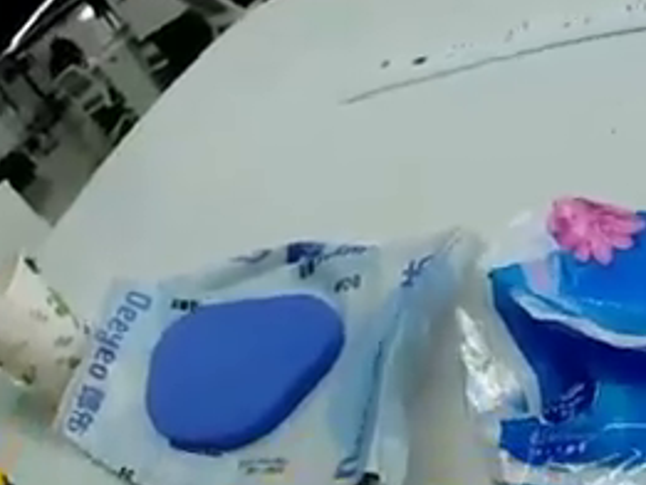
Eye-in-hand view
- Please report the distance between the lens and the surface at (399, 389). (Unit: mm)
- 144mm
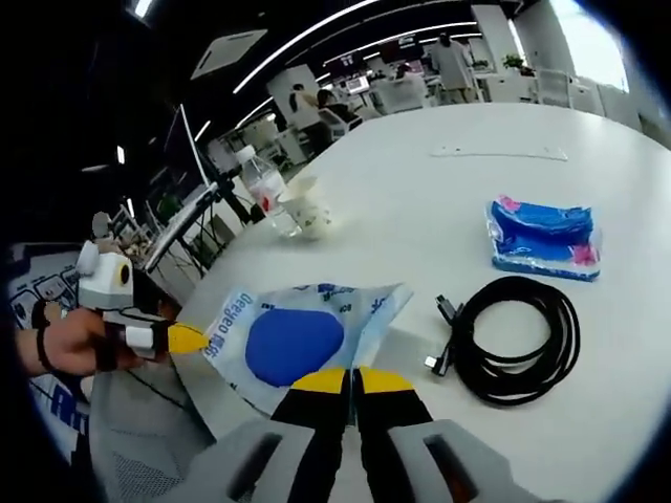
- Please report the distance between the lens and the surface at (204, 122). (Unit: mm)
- 3531mm
